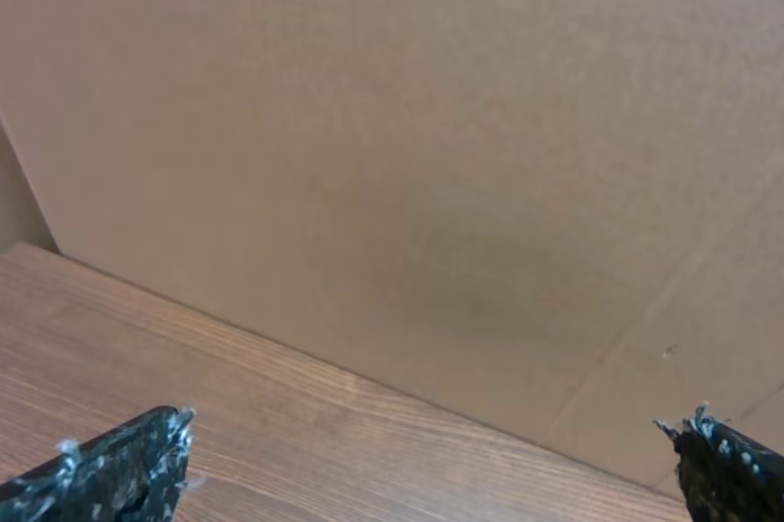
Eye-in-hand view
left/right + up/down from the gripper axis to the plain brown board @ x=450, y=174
7 millimetres right / 45 millimetres down.
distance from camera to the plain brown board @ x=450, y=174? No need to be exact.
About 405 millimetres.
